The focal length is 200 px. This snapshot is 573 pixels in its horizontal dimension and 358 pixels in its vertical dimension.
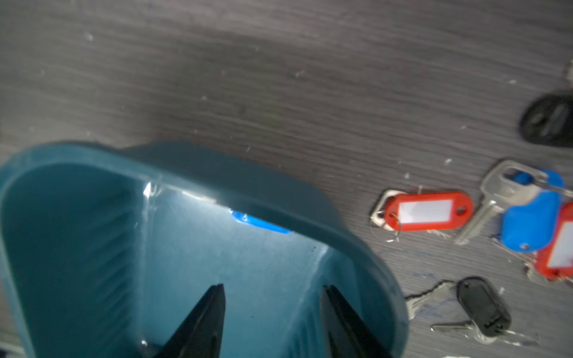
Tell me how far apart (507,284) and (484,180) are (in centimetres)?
7.8

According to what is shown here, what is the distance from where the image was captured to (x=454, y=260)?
0.131m

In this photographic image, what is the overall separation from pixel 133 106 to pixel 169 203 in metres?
0.061

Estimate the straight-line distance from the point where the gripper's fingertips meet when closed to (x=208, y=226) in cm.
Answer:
7.1

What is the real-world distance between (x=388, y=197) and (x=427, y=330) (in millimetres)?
115

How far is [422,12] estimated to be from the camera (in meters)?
0.091

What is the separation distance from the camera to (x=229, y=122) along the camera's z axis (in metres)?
0.119

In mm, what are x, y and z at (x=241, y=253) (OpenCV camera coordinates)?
(-26, 50, 147)

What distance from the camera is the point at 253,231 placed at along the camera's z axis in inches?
5.50

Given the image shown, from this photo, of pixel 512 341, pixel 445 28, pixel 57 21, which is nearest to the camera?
pixel 445 28

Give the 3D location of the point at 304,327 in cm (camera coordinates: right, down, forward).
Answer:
(2.1, 10.7, 15.6)

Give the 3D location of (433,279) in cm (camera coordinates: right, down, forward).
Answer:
(10.8, 6.4, 13.9)

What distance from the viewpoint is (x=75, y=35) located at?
11.3 centimetres

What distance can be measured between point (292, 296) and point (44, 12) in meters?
0.227

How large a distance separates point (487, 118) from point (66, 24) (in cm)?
23.0

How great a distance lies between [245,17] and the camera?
10.0cm

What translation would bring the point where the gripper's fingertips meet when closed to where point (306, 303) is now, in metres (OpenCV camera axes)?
(0.021, 0.037, 0.058)

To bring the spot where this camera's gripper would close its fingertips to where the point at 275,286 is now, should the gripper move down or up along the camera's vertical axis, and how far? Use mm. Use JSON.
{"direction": "down", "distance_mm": 26}

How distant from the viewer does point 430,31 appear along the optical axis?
0.093 m

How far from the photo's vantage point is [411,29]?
9.3 centimetres

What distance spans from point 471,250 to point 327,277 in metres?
0.092

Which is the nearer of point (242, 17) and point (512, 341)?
point (242, 17)

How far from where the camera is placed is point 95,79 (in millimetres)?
120

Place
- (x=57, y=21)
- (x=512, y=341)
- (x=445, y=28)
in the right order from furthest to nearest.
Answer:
(x=512, y=341) → (x=57, y=21) → (x=445, y=28)

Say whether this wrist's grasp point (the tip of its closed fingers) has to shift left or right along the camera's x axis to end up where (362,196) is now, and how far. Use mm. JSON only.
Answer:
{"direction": "right", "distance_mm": 52}

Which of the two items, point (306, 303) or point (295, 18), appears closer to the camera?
point (295, 18)

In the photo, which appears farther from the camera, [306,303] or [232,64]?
[306,303]
